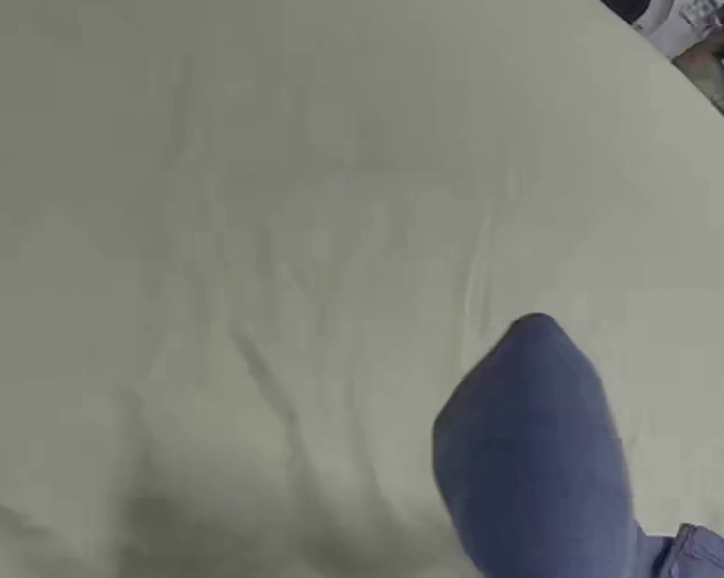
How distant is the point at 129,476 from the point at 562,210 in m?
0.367

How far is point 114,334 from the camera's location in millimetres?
213

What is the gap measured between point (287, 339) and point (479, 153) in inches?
8.86

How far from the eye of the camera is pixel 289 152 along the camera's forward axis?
0.301 metres

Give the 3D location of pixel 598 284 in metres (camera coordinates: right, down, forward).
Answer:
(0.187, -0.007, 0.393)

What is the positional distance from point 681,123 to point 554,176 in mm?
500

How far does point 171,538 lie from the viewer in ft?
0.608

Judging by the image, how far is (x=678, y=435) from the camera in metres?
0.355

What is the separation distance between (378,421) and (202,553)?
10.3 cm

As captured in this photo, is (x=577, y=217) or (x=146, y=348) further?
(x=577, y=217)

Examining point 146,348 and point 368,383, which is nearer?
point 146,348

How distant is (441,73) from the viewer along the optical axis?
418mm

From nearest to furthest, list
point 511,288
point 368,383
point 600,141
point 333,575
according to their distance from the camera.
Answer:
point 333,575 → point 368,383 → point 511,288 → point 600,141

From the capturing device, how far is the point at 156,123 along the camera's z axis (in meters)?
0.266

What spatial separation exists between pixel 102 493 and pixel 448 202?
0.859 ft

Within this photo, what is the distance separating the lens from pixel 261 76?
31.6 centimetres

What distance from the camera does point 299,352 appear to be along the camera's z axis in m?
0.249

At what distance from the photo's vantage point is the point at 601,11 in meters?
0.817

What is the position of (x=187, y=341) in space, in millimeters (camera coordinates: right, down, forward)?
(-76, 20, 226)

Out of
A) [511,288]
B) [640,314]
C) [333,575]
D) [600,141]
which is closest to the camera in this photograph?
[333,575]

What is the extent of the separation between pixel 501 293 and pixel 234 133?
0.189m

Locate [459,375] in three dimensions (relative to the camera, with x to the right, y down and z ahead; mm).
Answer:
(53, 48, 285)

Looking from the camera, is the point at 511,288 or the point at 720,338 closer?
the point at 511,288
